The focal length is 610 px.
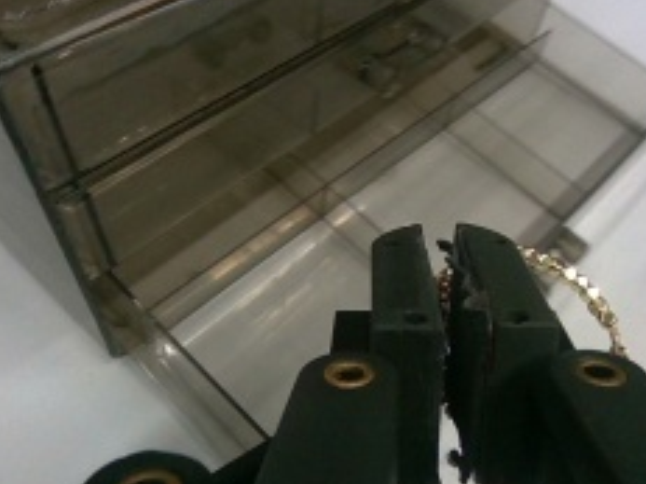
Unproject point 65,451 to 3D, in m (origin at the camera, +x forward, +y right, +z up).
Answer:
(0.170, -0.069, -0.057)

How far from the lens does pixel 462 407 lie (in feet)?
0.272

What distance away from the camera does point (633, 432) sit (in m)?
0.058

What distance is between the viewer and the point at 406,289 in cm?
8.6

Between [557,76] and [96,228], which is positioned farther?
[557,76]

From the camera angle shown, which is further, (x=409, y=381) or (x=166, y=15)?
(x=166, y=15)

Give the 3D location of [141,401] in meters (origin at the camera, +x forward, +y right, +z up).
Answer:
(0.179, -0.052, -0.046)

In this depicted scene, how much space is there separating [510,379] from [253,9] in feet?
0.335

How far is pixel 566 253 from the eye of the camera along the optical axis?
0.203m

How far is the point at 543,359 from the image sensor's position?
0.243ft

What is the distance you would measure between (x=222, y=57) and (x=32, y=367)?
0.108 m

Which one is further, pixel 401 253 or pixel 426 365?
pixel 401 253

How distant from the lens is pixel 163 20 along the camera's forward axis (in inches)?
4.88

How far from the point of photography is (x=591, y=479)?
2.26 inches

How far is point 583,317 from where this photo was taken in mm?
206

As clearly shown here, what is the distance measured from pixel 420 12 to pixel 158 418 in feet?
0.479

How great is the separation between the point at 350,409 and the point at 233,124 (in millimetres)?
109

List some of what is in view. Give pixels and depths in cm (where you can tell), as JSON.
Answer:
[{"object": "gold beaded bracelet", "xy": [580, 289]}, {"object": "open drawer", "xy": [446, 202], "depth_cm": 22.9}]
